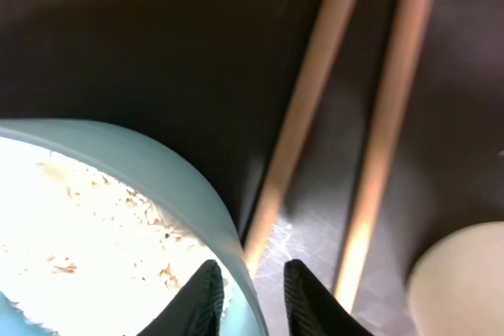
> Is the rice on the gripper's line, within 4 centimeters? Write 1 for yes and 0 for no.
0
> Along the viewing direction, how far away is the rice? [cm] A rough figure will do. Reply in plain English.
The camera is 11 centimeters from the rice.
